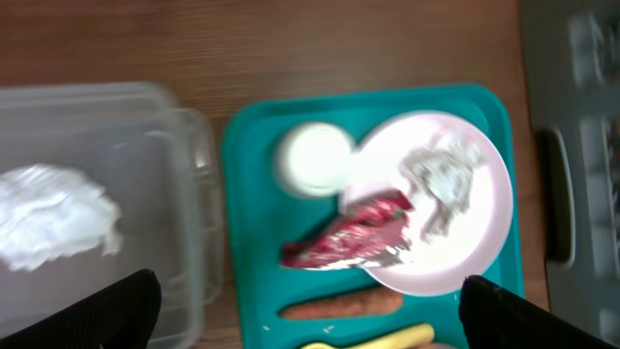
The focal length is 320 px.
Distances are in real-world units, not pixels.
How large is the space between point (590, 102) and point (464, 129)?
0.368 feet

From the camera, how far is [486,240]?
33.6 cm

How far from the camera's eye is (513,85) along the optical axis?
35.7 centimetres

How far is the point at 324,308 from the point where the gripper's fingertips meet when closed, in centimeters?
23.8

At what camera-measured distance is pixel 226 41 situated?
0.31m

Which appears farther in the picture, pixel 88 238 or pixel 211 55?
pixel 211 55

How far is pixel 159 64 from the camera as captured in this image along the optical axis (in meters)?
0.30

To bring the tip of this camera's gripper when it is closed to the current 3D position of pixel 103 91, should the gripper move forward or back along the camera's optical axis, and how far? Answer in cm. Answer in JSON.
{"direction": "forward", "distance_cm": 10.6}

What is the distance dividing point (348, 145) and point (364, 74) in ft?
0.41

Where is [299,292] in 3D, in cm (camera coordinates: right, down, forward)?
(-1.2, 12.0, 32.4)

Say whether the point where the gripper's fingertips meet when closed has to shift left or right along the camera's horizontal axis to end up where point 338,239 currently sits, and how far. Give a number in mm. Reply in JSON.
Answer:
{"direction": "right", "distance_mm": 26}

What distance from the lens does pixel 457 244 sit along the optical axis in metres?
0.34

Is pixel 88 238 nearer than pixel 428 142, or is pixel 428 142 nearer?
pixel 88 238

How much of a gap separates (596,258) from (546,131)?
137 millimetres

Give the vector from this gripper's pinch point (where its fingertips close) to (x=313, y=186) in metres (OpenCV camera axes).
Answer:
(0.003, -0.025, 0.145)

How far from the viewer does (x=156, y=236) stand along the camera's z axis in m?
0.30

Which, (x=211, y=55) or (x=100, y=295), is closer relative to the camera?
(x=100, y=295)

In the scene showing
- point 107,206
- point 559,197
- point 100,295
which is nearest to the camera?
point 100,295

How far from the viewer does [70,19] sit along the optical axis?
294 mm

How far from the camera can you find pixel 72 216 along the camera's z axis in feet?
0.87

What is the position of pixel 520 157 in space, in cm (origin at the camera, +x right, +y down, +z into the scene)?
(24.1, -2.1, 35.9)

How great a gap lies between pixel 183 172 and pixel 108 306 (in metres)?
0.25

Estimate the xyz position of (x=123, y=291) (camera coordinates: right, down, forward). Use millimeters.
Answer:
(-47, 29, 78)

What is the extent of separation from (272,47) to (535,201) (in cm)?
34.3

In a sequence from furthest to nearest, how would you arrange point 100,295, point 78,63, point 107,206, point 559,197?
point 559,197 → point 78,63 → point 107,206 → point 100,295

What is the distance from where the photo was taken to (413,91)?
324 millimetres

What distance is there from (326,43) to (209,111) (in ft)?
0.46
